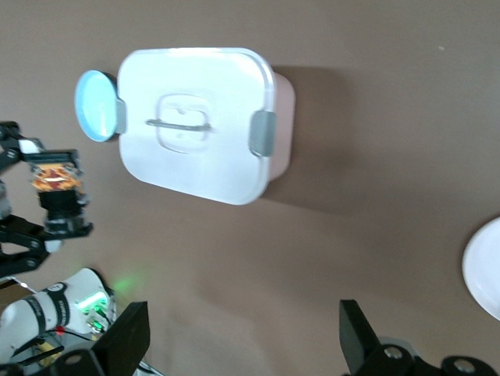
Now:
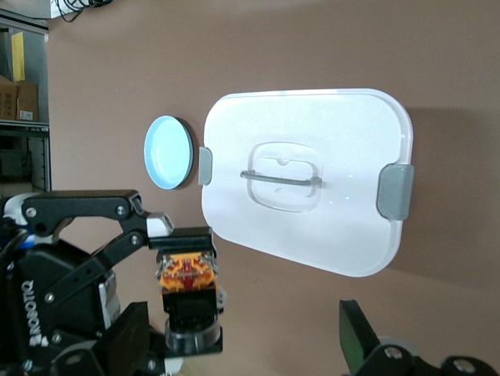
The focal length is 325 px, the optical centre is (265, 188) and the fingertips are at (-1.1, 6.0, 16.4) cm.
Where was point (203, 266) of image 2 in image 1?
[65, 174]
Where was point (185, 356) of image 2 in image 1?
[61, 238]
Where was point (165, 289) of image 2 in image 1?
[38, 189]
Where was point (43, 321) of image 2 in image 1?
out of view
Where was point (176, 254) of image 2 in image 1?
[44, 165]
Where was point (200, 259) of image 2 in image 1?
[63, 169]
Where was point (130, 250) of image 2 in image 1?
[8, 162]
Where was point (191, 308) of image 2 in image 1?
[59, 203]
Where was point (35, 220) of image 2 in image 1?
out of view
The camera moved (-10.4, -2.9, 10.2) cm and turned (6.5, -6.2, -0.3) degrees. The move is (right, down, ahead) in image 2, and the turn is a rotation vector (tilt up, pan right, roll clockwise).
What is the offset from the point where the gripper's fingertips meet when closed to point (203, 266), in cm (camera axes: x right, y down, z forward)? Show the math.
In image 1: (65, 174)
Lens distortion: small
Without the rotation = (65, 174) rotated by (-6.5, 6.2, 0.3) degrees = (110, 210)
Shift in x = 110 - 203 = -93 px
Pixels from centre = 110 - 265 = -155 px
Depth = (focal length * move right - pixels from centre * move ahead) / shift = (325 * (-10.4) - (-155) * 10.2) / (-93) = (-3380 - (-1581)) / (-93) = -1799 / (-93) = 19.3 cm
Right of the camera = (x - centre x) * depth / focal length = (203 - 265) * 19.3 / 325 = -3.7 cm
Down from the camera = (y - centre y) * depth / focal length = (266 - 188) * 19.3 / 325 = 4.6 cm
Offset = (right, down, depth) - fingertips = (-3.7, 4.6, 19.3) - (-1.1, 6.0, 16.4) = (-2.6, -1.4, 2.9) cm
Between the fingers? no
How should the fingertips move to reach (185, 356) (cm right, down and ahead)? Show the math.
In image 1: (61, 238)
Lens distortion: small
Without the rotation = (61, 238) rotated by (-6.5, 6.2, 0.3) degrees = (103, 271)
Shift in y = 271 - 356 = -85 px
Pixels from centre = 271 - 188 = 83 px
Depth = (focal length * move down - pixels from centre * move ahead) / shift = (325 * (-2.9) - 83 * 10.2) / (-85) = (-942.5 - 846.6) / (-85) = -1789.1 / (-85) = 21.0 cm
Right of the camera = (x - centre x) * depth / focal length = (185 - 265) * 21.0 / 325 = -5.2 cm
Down from the camera = (y - centre y) * depth / focal length = (356 - 188) * 21.0 / 325 = 10.9 cm
Offset = (right, down, depth) - fingertips = (-5.2, 10.9, 21.0) - (-1.1, 6.0, 16.4) = (-4.1, 4.9, 4.6) cm
Between the fingers? no
